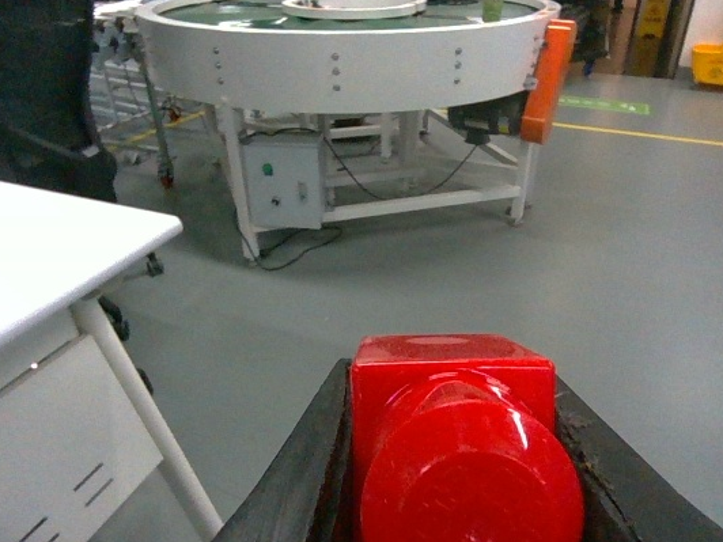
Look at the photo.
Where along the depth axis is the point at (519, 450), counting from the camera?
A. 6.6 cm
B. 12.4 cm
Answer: A. 6.6 cm
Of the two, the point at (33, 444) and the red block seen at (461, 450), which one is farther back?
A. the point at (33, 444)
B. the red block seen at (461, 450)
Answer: A. the point at (33, 444)
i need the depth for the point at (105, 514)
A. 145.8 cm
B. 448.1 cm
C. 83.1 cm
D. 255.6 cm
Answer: C. 83.1 cm
